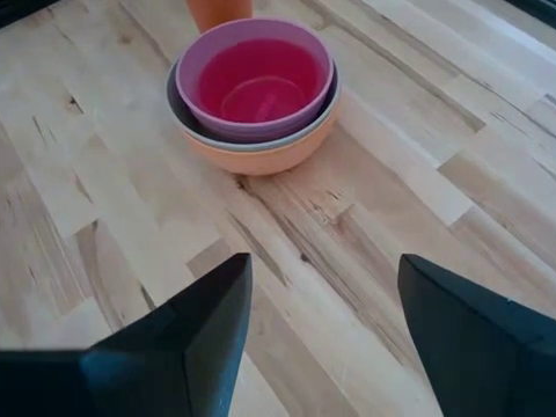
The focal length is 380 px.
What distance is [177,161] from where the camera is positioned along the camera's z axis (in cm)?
42.9

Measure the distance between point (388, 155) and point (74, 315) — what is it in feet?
1.16

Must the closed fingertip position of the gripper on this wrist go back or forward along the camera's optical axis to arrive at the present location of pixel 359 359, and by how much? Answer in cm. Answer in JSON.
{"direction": "forward", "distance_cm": 20.9}

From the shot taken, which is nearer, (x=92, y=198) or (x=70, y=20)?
(x=92, y=198)

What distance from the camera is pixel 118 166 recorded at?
43.4cm

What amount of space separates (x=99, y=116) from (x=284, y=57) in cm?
24.2

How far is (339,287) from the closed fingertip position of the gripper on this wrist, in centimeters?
24.7

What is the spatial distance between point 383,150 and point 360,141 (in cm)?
2.7

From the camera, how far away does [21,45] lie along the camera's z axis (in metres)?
0.55

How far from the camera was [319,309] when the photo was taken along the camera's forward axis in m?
0.34

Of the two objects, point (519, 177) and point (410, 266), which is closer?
point (410, 266)

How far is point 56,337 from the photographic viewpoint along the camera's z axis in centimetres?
35.3

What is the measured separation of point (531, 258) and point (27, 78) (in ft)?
2.10

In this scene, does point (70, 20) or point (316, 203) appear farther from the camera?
point (70, 20)

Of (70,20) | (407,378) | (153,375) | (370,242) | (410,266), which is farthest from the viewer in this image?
(70,20)

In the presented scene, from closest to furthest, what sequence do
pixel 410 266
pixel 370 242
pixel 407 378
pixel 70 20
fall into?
pixel 410 266, pixel 407 378, pixel 370 242, pixel 70 20

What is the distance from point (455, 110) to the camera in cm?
42.2

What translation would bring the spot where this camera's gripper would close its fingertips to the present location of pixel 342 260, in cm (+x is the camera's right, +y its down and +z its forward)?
(4.7, 3.0, 24.9)

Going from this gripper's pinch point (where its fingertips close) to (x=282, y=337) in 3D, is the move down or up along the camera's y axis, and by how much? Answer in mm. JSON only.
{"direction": "down", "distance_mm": 95}

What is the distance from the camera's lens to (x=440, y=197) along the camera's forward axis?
37.6 cm

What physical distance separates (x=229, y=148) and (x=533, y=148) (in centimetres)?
32.1

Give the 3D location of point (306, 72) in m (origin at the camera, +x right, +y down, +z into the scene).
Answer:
(0.030, -0.143, 0.394)

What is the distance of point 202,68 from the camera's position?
39.0 cm

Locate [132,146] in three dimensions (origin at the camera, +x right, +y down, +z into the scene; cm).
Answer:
(-16.9, -7.2, 44.5)

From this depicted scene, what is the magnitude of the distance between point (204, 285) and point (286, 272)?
0.922 feet

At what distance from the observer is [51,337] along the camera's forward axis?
1.161ft

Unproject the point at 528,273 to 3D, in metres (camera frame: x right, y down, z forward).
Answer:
(0.230, 0.060, 0.333)
